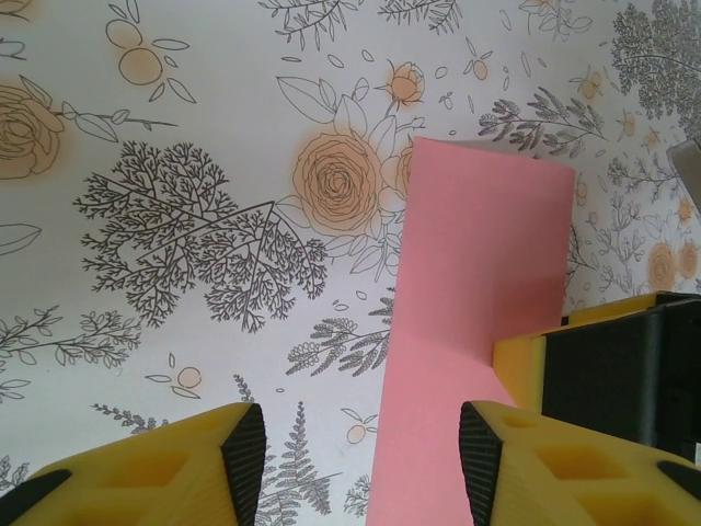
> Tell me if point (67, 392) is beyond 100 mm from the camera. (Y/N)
Y
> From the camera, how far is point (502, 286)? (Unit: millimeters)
206 mm
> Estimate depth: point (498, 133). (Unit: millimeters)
215 mm
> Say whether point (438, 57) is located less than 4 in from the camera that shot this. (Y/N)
N
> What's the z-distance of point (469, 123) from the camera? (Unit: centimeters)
20.5 cm
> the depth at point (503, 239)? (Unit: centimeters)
20.6 cm
